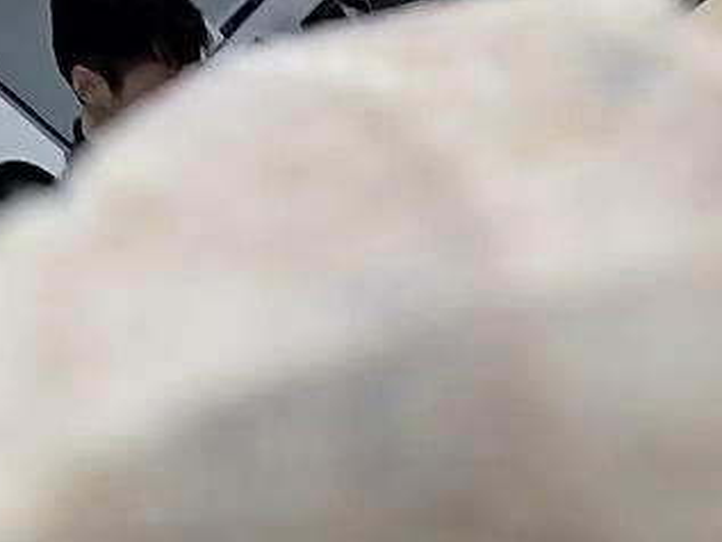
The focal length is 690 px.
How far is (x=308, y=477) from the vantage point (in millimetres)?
69

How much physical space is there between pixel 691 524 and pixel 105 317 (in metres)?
0.071

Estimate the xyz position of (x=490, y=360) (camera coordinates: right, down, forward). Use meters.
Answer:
(0.015, 0.010, 0.077)

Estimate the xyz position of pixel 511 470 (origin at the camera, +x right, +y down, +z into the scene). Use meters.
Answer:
(0.015, 0.020, 0.068)

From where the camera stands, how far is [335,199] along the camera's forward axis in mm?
100

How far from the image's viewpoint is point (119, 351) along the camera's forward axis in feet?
0.274

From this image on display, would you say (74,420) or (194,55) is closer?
(74,420)

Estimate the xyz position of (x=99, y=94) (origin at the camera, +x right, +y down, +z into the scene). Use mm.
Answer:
(-354, -232, 1060)

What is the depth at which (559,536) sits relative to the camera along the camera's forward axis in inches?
2.43

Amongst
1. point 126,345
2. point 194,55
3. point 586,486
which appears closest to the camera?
point 586,486

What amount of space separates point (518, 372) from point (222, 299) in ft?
0.122

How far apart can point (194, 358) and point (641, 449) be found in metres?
0.050

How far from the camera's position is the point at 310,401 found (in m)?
0.075

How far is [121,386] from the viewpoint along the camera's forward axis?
0.259ft

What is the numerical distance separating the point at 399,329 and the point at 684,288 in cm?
3.6

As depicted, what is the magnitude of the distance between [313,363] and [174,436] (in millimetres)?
17

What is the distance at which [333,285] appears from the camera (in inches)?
3.49

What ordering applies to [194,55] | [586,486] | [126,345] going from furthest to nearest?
[194,55] → [126,345] → [586,486]

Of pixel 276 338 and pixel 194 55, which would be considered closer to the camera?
pixel 276 338

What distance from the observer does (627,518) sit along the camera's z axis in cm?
6.0

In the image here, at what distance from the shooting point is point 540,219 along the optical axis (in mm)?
93

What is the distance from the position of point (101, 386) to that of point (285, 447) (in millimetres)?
23

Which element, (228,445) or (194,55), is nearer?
(228,445)
